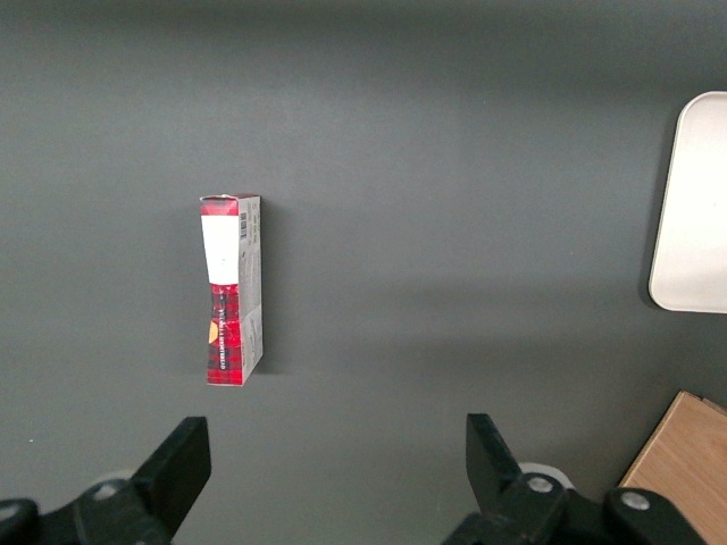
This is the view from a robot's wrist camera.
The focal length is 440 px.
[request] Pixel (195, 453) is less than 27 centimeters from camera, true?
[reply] Yep.
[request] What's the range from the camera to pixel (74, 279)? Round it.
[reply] 53 centimeters.
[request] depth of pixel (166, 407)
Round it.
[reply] 57 centimeters.
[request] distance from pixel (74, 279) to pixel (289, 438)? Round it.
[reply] 33 centimeters.
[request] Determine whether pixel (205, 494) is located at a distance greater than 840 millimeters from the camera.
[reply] Nope.
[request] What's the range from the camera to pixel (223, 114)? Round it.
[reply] 50 centimeters.
